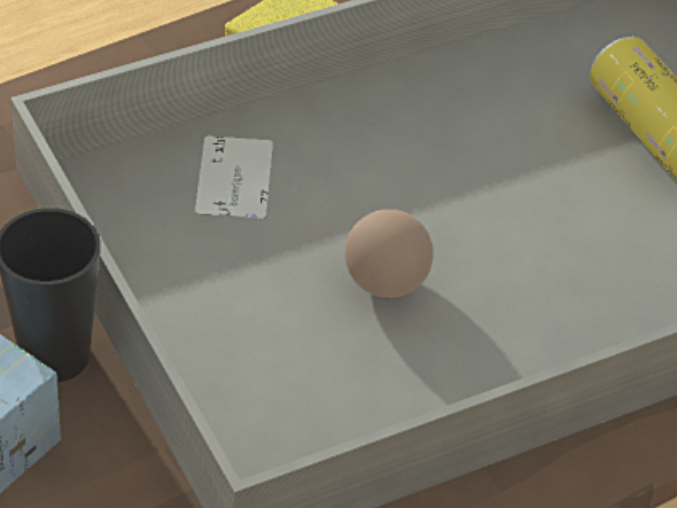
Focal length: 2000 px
(1) camera to the card at x=233, y=177 distance pls
[meters] No need to be exact. Answer in JSON.
Solution: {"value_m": 1.5}
(2) If I drew a straight line from point x=589, y=10 to the card at x=233, y=177, how long would it be in meters? No need to be exact. Answer in JSON.
Solution: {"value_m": 0.4}
(3) Need depth of point x=163, y=97 from the camera. [meters] No need to be exact. Answer in JSON.
Solution: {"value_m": 1.6}
(4) Estimate the camera's range to the cup at x=50, y=306. [meters] No need to be exact. Answer in JSON.
Solution: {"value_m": 1.3}
(5) what's the real distance the cup at x=50, y=306 to point x=365, y=12
[meters] No need to be exact. Answer in JSON.
Solution: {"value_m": 0.4}
